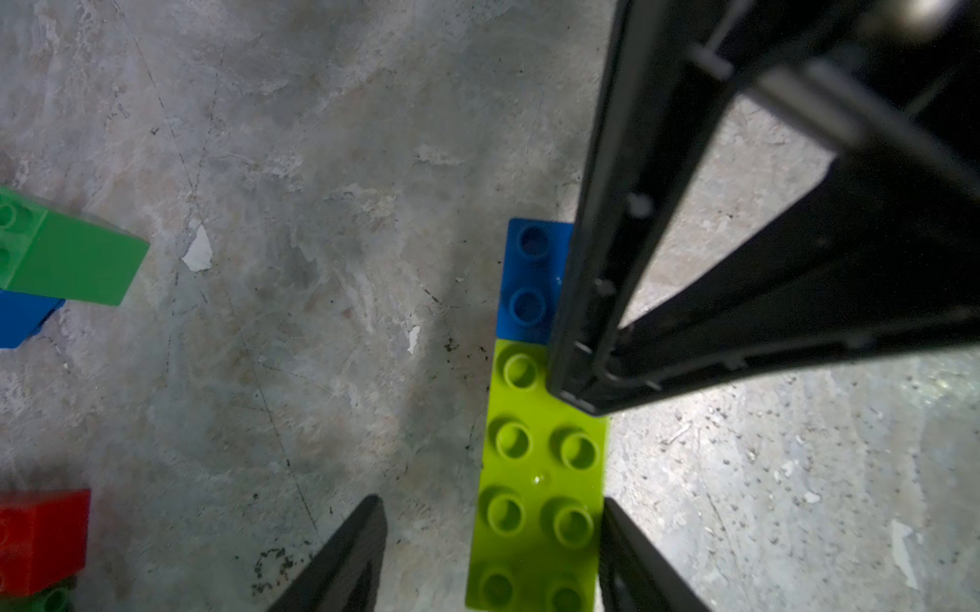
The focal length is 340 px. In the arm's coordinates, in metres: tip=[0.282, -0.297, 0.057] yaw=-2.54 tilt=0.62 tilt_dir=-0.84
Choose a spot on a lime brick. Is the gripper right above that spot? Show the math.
Lime brick: at (539, 502)
Going straight down, the gripper lands at: (484, 506)
Gap right in the picture ≈ 0.014 m
Gap up in the picture ≈ 0.005 m
Picture right, in the arm's axes = (cos(yaw), sin(yaw)) = (cos(-2.54), sin(-2.54)) = (-0.824, -0.566)
Picture up, in the arm's axes = (-sin(yaw), cos(yaw)) = (0.566, -0.824)
Move = gap right × picture right + gap up × picture up = 0.014 × (-0.824, -0.566) + 0.005 × (0.566, -0.824) = (-0.009, -0.012) m
Target = tip + move = (0.282, -0.297) + (-0.009, -0.012) = (0.273, -0.309) m
Distance to move = √((-0.009)² + (-0.012)²) = 0.015 m
Lined up (within 0.02 m)? 0.015 < 0.02, so yes
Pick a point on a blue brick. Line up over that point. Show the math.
Blue brick: at (536, 253)
Going straight down, the gripper lands at: (484, 506)
Gap right in the picture ≈ 0.014 m
Gap up in the picture ≈ 0.065 m
Picture right, in the arm's axes = (cos(yaw), sin(yaw)) = (cos(-2.54), sin(-2.54)) = (-0.824, -0.566)
Picture up, in the arm's axes = (-sin(yaw), cos(yaw)) = (0.566, -0.824)
Move = gap right × picture right + gap up × picture up = 0.014 × (-0.824, -0.566) + 0.065 × (0.566, -0.824) = (0.025, -0.061) m
Target = tip + move = (0.282, -0.297) + (0.025, -0.061) = (0.307, -0.358) m
Distance to move = √(0.025² + (-0.061)²) = 0.066 m
Lined up already (within 0.02 m)? 0.066 ≥ 0.02, so no
